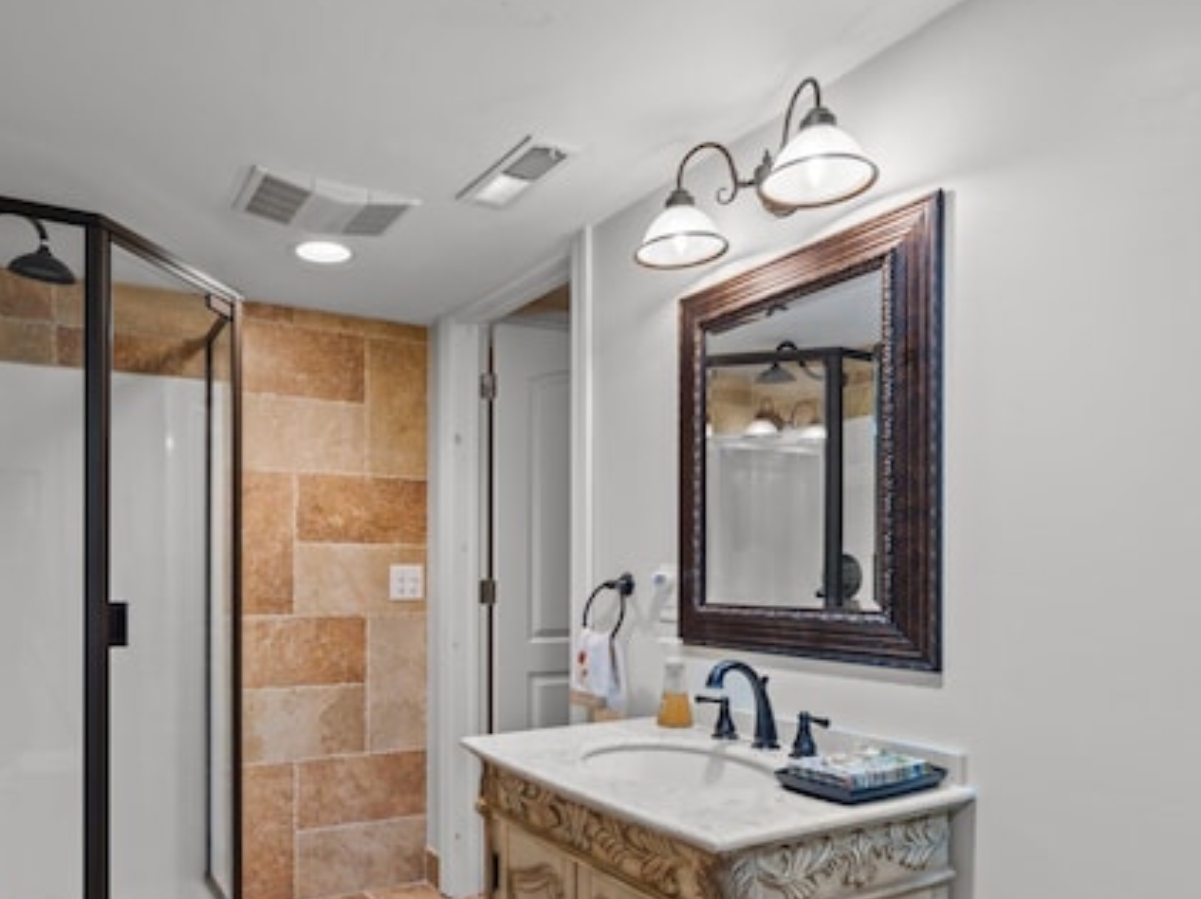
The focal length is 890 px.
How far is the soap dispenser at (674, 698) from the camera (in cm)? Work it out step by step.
Edges: (675, 659), (674, 729)
Actual size ≈ 15.7 cm
Size in the image = sqrt((675 - 674)^2 + (729 - 659)^2) = 70 px
Distance from the camera = focal length * actual size / size in the image = 890 * 15.7 / 70 = 199.6 cm
